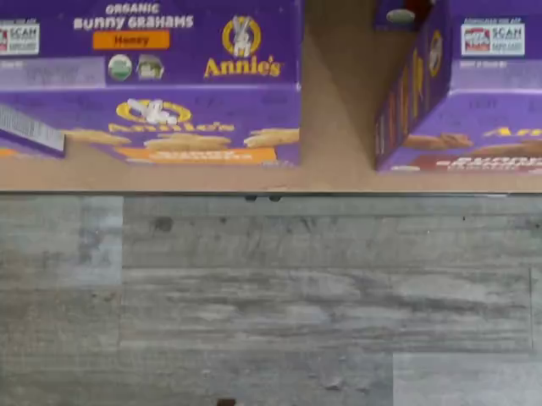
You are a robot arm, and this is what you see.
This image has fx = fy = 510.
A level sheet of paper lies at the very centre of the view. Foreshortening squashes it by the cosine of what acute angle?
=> around 4 deg
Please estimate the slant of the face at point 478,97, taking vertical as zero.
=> around 8 deg
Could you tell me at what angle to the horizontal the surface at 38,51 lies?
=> around 3 deg
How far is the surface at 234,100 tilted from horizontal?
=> around 85 deg
